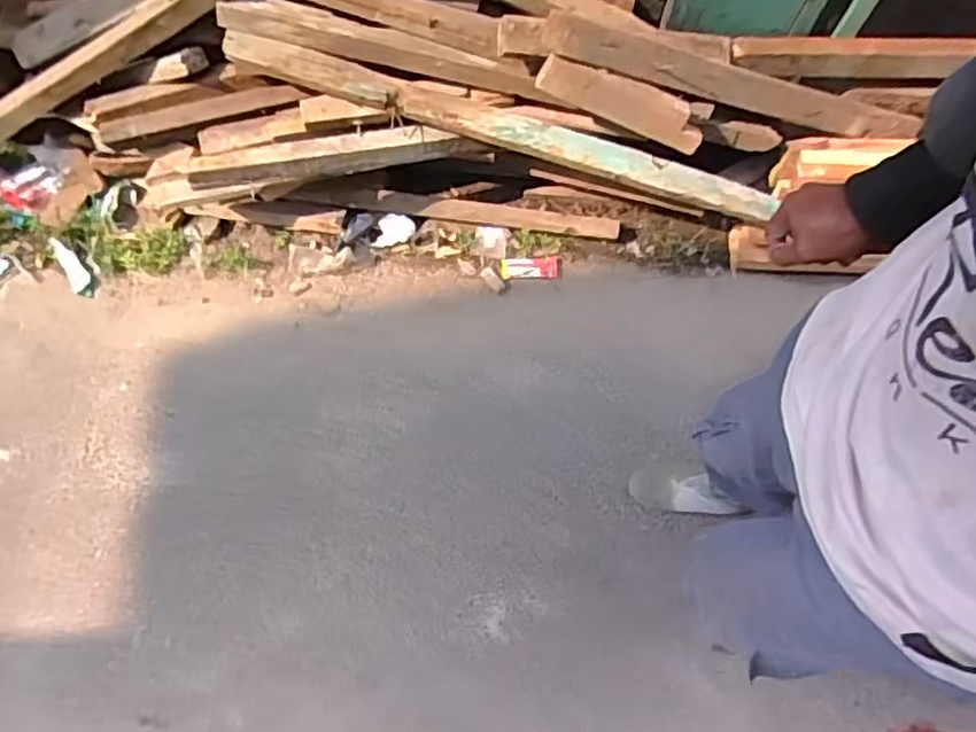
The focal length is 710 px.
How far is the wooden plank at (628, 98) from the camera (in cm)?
122.3
